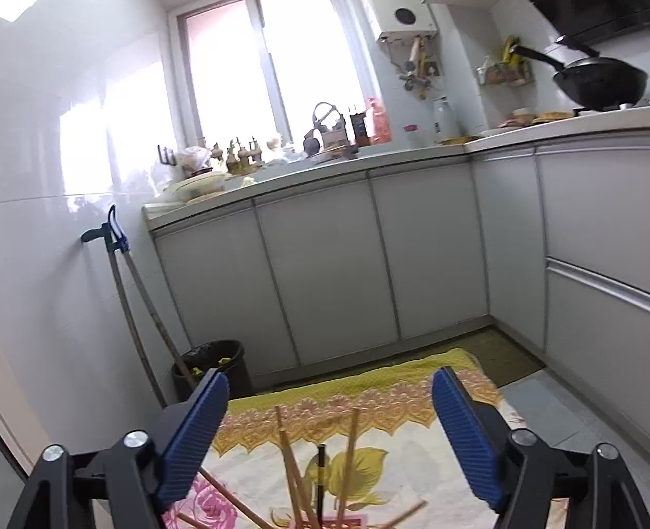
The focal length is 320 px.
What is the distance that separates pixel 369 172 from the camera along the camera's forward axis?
108.2cm

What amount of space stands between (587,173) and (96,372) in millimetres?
1237

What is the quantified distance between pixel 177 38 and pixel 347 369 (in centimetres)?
213.2

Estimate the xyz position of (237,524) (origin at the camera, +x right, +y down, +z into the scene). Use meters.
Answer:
(-0.126, 0.357, 0.328)

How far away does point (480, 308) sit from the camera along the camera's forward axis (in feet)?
4.010

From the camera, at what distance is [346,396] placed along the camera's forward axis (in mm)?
578

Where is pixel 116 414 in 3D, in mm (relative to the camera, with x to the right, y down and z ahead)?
(-517, 354, 605)

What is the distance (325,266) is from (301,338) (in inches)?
11.36

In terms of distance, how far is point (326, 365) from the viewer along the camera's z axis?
1215mm

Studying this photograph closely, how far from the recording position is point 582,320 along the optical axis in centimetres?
64.4

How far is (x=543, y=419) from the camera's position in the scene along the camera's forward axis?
2.239 ft

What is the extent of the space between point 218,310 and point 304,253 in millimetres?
386

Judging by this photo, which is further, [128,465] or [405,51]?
[405,51]

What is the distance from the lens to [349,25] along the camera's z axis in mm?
1522

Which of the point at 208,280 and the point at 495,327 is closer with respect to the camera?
the point at 208,280

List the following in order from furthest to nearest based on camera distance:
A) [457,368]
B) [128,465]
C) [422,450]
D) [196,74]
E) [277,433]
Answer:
[196,74] → [457,368] → [277,433] → [422,450] → [128,465]

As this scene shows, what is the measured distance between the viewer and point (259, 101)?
166.0 centimetres

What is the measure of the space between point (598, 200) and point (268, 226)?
992mm

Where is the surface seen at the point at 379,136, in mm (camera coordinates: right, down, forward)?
(285, -684, 1604)

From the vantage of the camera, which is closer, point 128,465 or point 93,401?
point 128,465

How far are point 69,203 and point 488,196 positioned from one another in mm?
1304

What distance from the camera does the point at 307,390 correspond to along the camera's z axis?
2.029 feet

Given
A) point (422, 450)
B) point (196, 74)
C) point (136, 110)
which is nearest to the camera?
point (422, 450)
